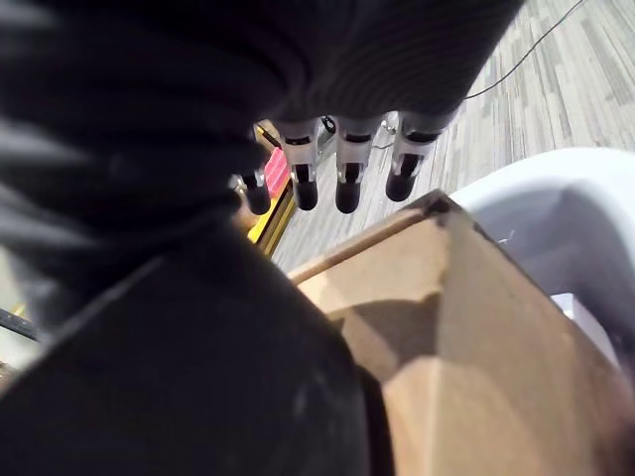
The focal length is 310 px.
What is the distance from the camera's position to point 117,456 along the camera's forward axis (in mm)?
44

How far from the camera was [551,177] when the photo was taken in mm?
144

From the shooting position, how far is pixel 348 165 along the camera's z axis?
0.448 feet

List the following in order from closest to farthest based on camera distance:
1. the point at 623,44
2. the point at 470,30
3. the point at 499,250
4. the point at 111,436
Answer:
1. the point at 111,436
2. the point at 470,30
3. the point at 499,250
4. the point at 623,44

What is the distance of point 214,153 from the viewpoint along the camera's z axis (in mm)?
58

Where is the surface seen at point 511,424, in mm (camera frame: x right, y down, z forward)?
(54, 44, 82)

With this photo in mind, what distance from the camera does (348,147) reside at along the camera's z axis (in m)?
0.124

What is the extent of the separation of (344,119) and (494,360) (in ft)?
0.273

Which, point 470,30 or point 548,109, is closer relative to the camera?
point 470,30

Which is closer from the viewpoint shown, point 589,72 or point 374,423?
point 374,423

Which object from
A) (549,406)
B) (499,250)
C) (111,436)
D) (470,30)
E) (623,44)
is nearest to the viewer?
(111,436)

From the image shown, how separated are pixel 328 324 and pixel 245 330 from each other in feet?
0.089

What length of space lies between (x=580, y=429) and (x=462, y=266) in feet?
0.213

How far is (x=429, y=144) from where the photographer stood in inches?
4.59

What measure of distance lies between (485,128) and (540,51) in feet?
0.951

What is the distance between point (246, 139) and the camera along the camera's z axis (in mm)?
64

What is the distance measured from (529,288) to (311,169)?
0.098m

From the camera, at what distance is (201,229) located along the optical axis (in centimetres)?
6.2

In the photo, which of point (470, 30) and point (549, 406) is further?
point (549, 406)

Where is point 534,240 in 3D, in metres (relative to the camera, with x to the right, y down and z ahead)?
(0.117, -0.007, 0.160)

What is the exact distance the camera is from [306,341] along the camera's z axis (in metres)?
0.070

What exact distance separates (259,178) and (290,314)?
0.116 meters

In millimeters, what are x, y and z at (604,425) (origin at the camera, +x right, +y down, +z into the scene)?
(104, 59, 106)
